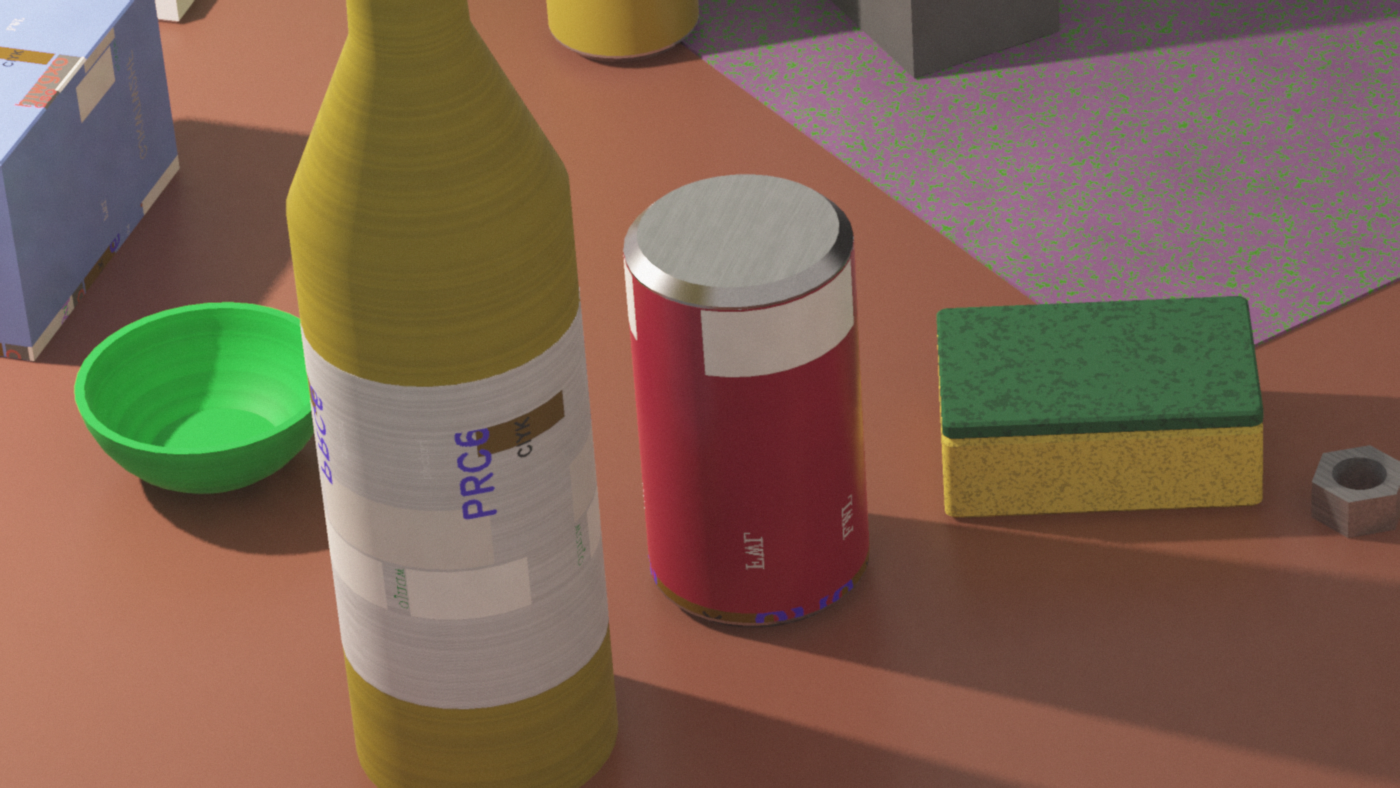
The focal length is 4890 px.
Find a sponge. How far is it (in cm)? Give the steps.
Location: (1099, 407)
Opposite edges: (940, 413), (1261, 400)
Size in pixels = √((1261 − 940)² + (413 − 400)²) = 321 px
Actual size ≈ 9.6 cm
Depth = focal length × actual size / size in pixels = 4890 × 9.6 / 321 = 146.2 cm
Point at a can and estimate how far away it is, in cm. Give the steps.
Location: (749, 399)
Opposite edges: (733, 175), (769, 626)
Size in pixels = √((769 − 733)² + (626 − 175)²) = 452 px
Actual size ≈ 13.4 cm
Depth = focal length × actual size / size in pixels = 4890 × 13.4 / 452 = 145.0 cm
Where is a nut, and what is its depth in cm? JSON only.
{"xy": [1357, 491], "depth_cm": 145.8}
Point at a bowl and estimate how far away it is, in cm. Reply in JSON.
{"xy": [200, 396], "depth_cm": 154.6}
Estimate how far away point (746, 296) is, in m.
1.373
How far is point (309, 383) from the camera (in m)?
1.329
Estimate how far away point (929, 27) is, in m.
1.674
